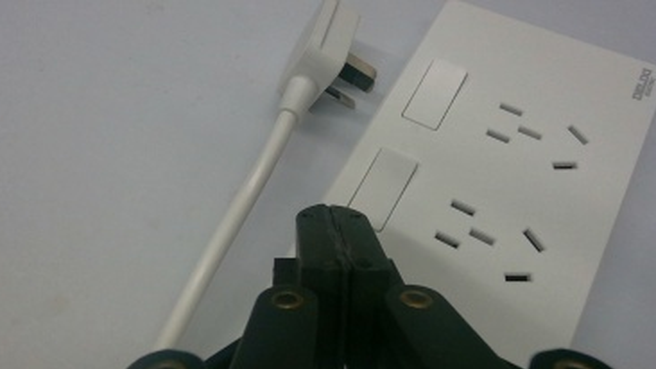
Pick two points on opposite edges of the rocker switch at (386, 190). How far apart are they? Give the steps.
Physical size ≈ 1.5 cm
Edge pixels: (362, 177), (400, 198)
Size in the image = √((400 - 362)² + (198 - 177)²) = 43 px
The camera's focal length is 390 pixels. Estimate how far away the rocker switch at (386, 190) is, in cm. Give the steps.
Depth = focal length × physical size / size in the image = 390 × 1.5 / 43 = 13.6 cm
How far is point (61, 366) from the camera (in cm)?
14.6
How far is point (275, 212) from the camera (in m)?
0.160
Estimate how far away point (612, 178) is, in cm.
12.7
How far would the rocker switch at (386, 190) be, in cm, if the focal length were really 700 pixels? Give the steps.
Depth = focal length × physical size / size in the image = 700 × 1.5 / 43 = 24.4 cm
